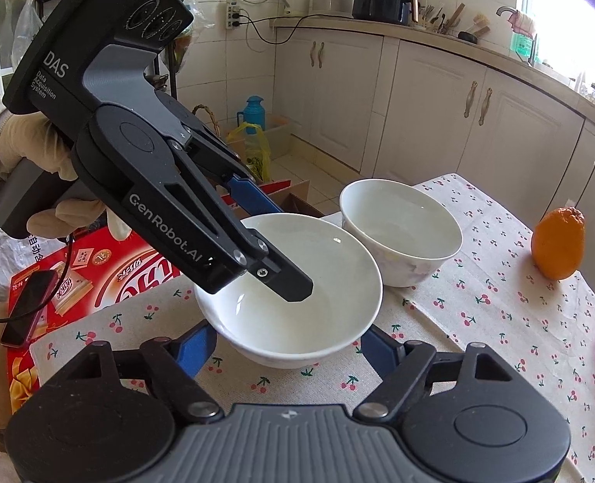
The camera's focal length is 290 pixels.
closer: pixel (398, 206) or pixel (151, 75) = Pixel (398, 206).
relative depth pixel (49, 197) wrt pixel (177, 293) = -4 inches.
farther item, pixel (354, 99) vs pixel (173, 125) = Pixel (354, 99).
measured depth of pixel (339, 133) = 55 inches.
